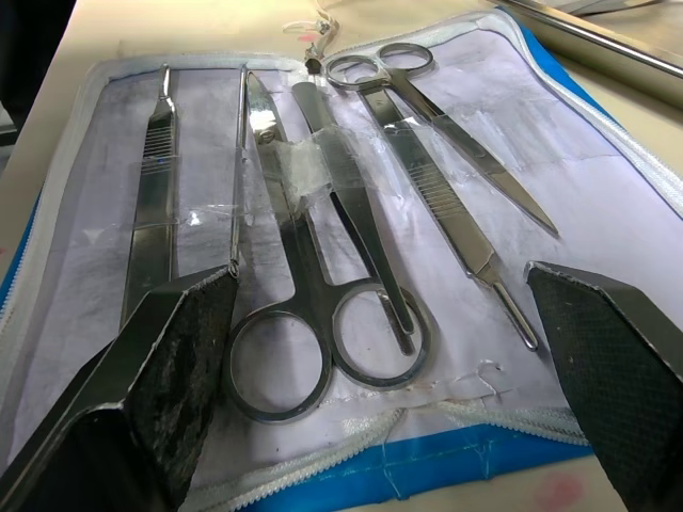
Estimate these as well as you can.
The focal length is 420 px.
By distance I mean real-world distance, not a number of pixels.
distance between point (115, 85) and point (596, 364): 18.3cm
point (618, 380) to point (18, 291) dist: 12.3cm
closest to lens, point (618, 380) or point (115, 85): point (618, 380)
